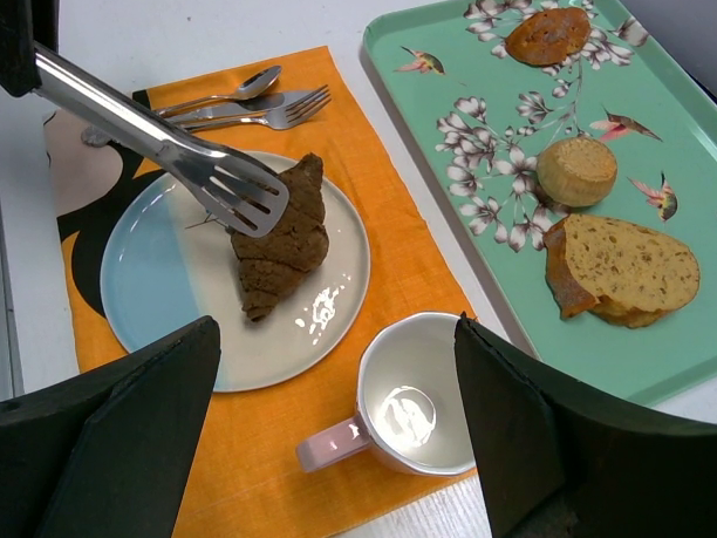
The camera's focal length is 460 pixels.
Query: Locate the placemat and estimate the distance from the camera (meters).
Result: (263, 483), 0.298 meters
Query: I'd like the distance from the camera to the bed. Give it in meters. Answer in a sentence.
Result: This image doesn't seem to have a bed in it.
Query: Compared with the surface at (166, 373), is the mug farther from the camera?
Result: Yep
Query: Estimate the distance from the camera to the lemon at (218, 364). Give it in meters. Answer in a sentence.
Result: I don't see any lemon in this image.
